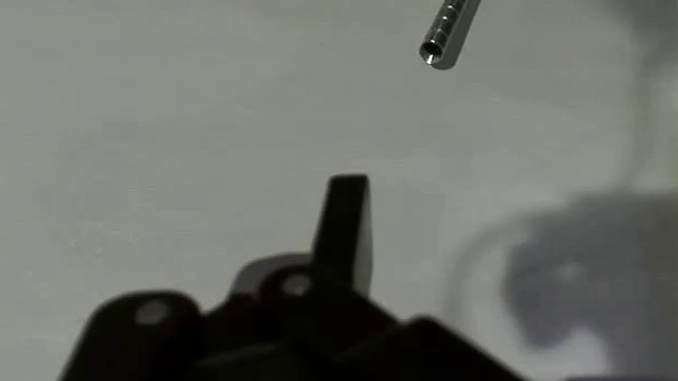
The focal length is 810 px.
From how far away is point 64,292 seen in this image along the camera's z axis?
48.9 centimetres

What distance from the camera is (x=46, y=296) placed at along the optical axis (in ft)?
1.59

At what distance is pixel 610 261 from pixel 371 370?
1.864 ft

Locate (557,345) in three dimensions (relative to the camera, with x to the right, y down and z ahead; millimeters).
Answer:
(147, 105, 541)

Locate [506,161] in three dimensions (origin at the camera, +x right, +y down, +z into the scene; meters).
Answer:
(0.144, -0.025, 0.687)

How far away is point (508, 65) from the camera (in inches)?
31.87

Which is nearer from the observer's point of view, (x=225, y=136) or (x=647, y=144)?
(x=225, y=136)

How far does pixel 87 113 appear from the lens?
0.61 m

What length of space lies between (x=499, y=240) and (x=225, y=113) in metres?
0.23

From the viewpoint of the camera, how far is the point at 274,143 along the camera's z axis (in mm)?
630

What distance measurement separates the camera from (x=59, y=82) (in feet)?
2.05

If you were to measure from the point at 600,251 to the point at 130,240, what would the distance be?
34.9cm

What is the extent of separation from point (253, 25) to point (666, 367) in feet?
1.49

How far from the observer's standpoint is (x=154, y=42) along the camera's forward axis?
0.69 meters

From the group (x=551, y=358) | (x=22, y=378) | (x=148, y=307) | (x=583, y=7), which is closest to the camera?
(x=148, y=307)

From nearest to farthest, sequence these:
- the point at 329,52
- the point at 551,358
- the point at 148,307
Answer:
the point at 148,307 < the point at 551,358 < the point at 329,52

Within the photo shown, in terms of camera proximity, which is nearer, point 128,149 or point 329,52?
point 128,149

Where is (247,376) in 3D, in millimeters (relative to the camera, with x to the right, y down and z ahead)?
(-12, 26, 118)

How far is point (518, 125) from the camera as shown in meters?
0.73

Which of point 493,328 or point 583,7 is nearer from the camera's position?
point 493,328

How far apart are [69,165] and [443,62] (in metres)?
0.37

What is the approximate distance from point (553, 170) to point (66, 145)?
1.272 ft

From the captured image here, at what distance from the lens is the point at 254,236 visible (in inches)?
21.77
